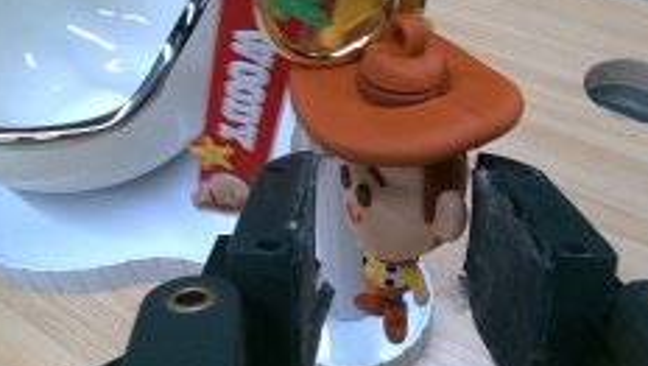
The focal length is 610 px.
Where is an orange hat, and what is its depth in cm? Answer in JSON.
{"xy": [406, 107], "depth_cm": 8.3}
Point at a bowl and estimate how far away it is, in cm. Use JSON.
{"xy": [32, 15], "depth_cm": 26.4}
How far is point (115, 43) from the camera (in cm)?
27.7
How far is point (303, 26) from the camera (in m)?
0.095
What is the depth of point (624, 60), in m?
0.318
